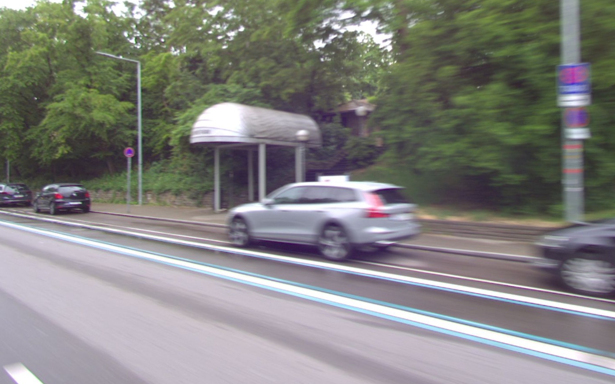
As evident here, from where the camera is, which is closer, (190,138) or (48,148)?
(190,138)

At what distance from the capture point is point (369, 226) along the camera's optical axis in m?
7.94

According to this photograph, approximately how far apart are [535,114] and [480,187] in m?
3.82

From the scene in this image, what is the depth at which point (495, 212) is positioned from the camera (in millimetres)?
12087

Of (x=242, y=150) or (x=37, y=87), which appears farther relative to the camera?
(x=37, y=87)

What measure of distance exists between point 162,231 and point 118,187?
1605 centimetres

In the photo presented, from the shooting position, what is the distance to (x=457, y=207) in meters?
13.3

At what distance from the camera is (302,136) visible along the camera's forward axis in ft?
60.7

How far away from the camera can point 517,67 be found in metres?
10.2

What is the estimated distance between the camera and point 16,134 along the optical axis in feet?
104

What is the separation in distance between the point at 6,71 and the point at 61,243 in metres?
27.6

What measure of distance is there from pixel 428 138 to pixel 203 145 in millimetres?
10526

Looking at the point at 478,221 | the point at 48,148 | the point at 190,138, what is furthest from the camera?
the point at 48,148

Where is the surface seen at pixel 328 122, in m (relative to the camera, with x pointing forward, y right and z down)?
(29.66, 1.46, -4.60)

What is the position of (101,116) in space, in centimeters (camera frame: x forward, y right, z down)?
(2697, -1253, -449)

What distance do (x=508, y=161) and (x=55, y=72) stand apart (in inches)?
1452

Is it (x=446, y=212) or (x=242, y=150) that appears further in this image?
(x=242, y=150)

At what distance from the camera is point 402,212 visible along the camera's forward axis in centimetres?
836

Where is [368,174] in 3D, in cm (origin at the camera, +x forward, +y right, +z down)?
(2013, 282, -81)

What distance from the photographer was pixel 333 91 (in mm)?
24240

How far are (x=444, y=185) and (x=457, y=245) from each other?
20.8 ft

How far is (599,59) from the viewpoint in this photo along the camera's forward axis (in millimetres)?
9074

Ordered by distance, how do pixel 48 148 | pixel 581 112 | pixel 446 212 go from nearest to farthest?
pixel 581 112, pixel 446 212, pixel 48 148
